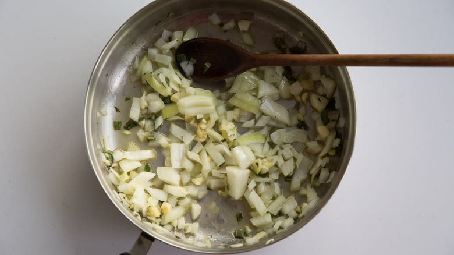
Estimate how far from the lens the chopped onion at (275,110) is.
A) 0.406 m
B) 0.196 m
A
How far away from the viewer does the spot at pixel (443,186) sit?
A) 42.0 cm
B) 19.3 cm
A
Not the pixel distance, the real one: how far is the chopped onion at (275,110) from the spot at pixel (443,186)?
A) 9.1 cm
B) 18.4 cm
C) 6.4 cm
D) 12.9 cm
B
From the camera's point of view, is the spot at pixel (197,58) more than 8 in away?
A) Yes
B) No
A
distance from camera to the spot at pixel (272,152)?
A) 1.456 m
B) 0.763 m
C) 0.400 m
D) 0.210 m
C
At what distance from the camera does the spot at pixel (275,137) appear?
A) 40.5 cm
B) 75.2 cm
A
